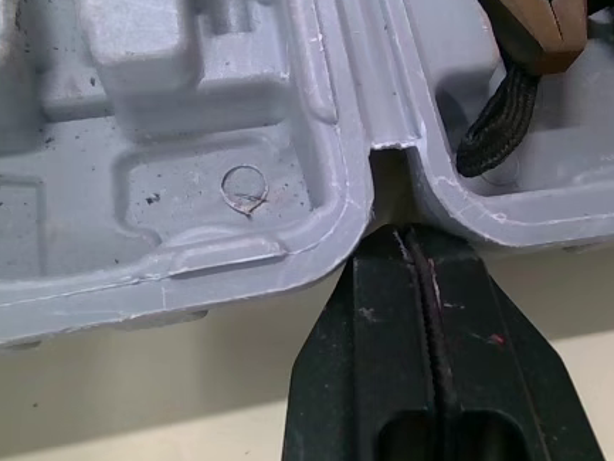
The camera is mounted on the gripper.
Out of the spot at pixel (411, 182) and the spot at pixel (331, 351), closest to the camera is the spot at pixel (331, 351).
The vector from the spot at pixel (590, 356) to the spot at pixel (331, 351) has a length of 5.2 centimetres.
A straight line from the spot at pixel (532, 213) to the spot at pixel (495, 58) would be 2.9 centimetres long.
